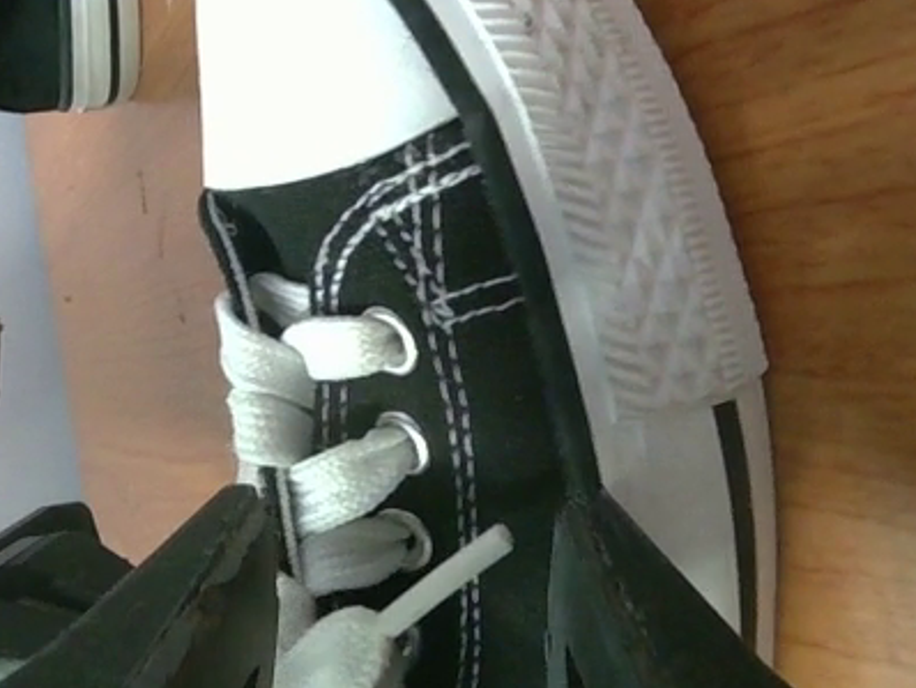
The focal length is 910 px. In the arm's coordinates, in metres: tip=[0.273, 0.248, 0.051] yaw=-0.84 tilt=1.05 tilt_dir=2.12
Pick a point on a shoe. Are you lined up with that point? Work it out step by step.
Shoe: pixel (459, 295)
Spot straight below the gripper: (530, 503)
Gap right in the picture ≈ -0.009 m
Gap up in the picture ≈ 0.023 m
Picture right, in the arm's axes = (cos(yaw), sin(yaw)) = (cos(-0.84), sin(-0.84)) = (0.667, -0.745)
Picture up, in the arm's axes = (-sin(yaw), cos(yaw)) = (0.745, 0.667)
Move = gap right × picture right + gap up × picture up = -0.009 × (0.667, -0.745) + 0.023 × (0.745, 0.667) = (0.011, 0.022) m
Goal = tip + move = (0.273, 0.248) + (0.011, 0.022) = (0.284, 0.270) m
Length of the move = √(0.011² + 0.022²) = 0.025 m
Lined up (within 0.02 m)? 0.025 ≥ 0.02, so no
